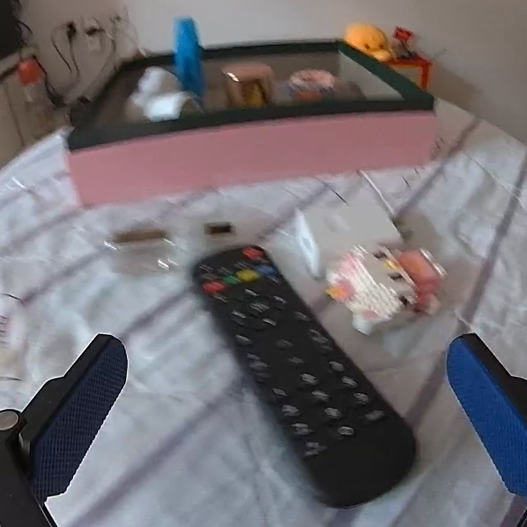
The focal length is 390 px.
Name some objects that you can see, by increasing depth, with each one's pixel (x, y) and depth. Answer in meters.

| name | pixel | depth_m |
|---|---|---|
| black remote control | [352, 448] | 0.116 |
| small white box | [323, 235] | 0.201 |
| pink box | [391, 122] | 0.272 |
| blue bottle | [188, 70] | 0.356 |
| orange plush toy | [368, 39] | 1.148 |

